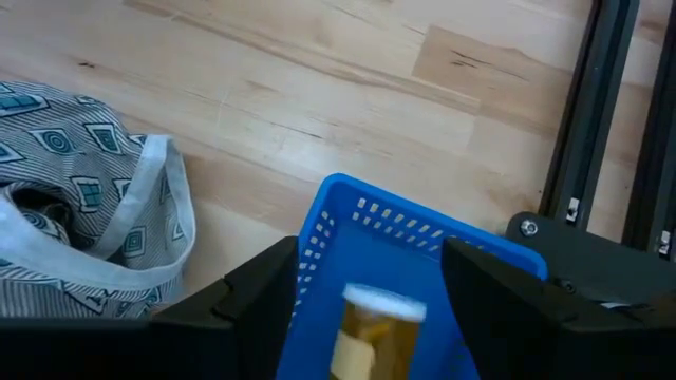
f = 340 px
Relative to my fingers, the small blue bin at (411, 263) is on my right.
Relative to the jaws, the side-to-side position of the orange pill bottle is 0.008m right.
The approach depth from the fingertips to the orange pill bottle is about 0.034m.
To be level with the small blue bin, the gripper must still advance 0.091m.
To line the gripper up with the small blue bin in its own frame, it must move 0.063m down.
